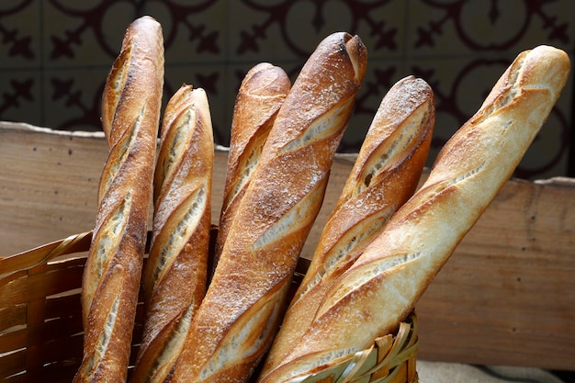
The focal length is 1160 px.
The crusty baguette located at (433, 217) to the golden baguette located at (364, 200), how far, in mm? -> Around 78 mm.
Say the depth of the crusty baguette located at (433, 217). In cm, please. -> Around 99.4 cm.
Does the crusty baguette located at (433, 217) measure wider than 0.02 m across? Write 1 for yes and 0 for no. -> 1
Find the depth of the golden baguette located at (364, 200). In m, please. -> Around 1.047 m.
